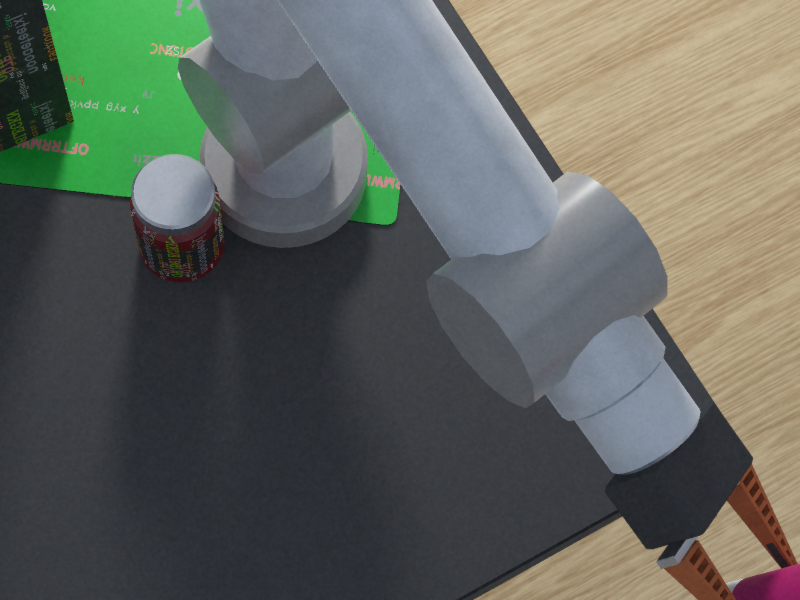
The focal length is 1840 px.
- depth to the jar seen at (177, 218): 1.30 m
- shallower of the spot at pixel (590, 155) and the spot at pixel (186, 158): The spot at pixel (186, 158)
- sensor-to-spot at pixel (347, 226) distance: 1.42 m
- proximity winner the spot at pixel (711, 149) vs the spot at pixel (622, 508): The spot at pixel (622, 508)
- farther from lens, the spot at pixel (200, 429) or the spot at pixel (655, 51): The spot at pixel (655, 51)
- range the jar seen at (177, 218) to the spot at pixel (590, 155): 1.10 m
